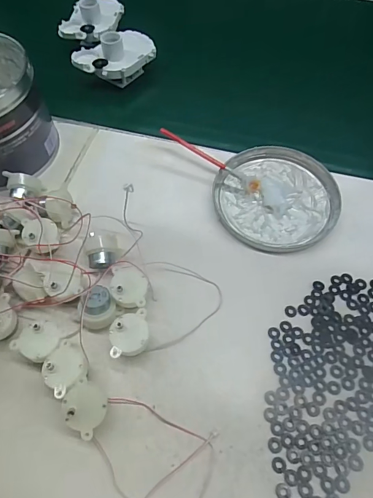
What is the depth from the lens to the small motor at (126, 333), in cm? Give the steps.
Edge pixels: (128, 313), (128, 356)
True span across the view ~ 3.6 cm
Apparent span = 356 - 313 = 43 px
Focal length ~ 370 px
Distance = focal length * true span / apparent span = 370 * 3.6 / 43 = 31.0 cm
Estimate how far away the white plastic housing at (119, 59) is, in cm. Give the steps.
Edge pixels: (70, 58), (155, 58)
True span across the view ~ 11.2 cm
Apparent span = 155 - 70 = 85 px
Distance = focal length * true span / apparent span = 370 * 11.2 / 85 = 48.8 cm
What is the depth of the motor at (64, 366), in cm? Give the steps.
Edge pixels: (44, 384), (83, 352)
True span across the view ~ 4.0 cm
Apparent span = sqrt((83 - 44)**2 + (384 - 352)**2) = 50 px
Distance = focal length * true span / apparent span = 370 * 4.0 / 50 = 29.6 cm
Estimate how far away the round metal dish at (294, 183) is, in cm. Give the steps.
Edge pixels: (213, 199), (341, 200)
True span across the view ~ 13.7 cm
Apparent span = sqrt((341 - 213)**2 + (200 - 199)**2) = 128 px
Distance = focal length * true span / apparent span = 370 * 13.7 / 128 = 39.6 cm
